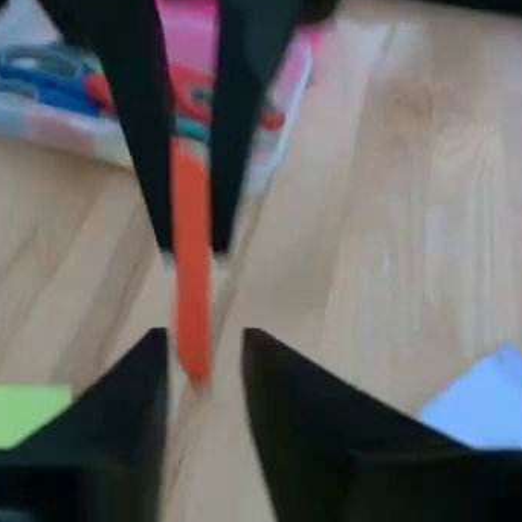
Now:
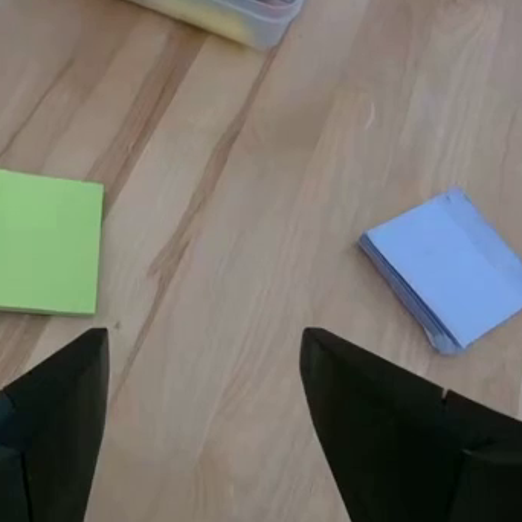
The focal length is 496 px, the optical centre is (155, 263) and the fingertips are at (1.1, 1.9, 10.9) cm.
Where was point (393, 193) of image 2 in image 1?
[431, 358]
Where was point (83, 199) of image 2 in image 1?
[43, 410]
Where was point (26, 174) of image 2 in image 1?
out of view
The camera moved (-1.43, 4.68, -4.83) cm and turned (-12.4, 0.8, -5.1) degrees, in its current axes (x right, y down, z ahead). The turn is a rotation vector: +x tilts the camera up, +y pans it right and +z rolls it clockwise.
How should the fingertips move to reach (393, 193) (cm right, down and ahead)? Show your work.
Match in image 1: (431, 358)
Lens distortion: small
Corrected for the turn = (431, 358) rotated by (12.4, -0.8, 5.1) degrees = (411, 272)
Disparity in y = 272 - 193 = 79 px
Pixels from centre = 272 - 263 = 9 px
Depth = (focal length · move down - pixels from centre · move ahead) / disparity = (496 · 4.68 - 9 · (-4.83)) / 79 = (2321.28 - (-43.47)) / 79 = 2364.75 / 79 = 29.9 cm
Right of the camera = (x - centre x) · depth / focal length = (393 - 155) · 29.9 / 496 = 14.3 cm
Down from the camera = (y - centre y) · depth / focal length = (193 - 263) · 29.9 / 496 = -4.2 cm
From the fingertips = (right, down, depth) - fingertips = (14.3, -4.2, 29.9) - (1.1, 1.9, 10.9) = (13.2, -6.1, 19.0) cm
Is that point where the fingertips would close? no
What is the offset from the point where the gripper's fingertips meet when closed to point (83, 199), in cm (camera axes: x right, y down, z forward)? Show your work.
Match in image 1: (43, 410)
Lens distortion: small
Corrected for the turn = (43, 410) rotated by (12.4, -0.8, 5.1) degrees = (32, 289)
Disparity in y = 289 - 199 = 90 px
Pixels from centre = 289 - 263 = 26 px
Depth = (focal length · move down - pixels from centre · move ahead) / disparity = (496 · 4.68 - 26 · (-4.83)) / 90 = (2321.28 - (-125.58)) / 90 = 2446.86 / 90 = 27.2 cm
Right of the camera = (x - centre x) · depth / focal length = (83 - 155) · 27.2 / 496 = -3.9 cm
Down from the camera = (y - centre y) · depth / focal length = (199 - 263) · 27.2 / 496 = -3.5 cm
From the fingertips = (right, down, depth) - fingertips = (-3.9, -3.5, 27.2) - (1.1, 1.9, 10.9) = (-5.0, -5.4, 16.3) cm
Is that point where the fingertips would close? no
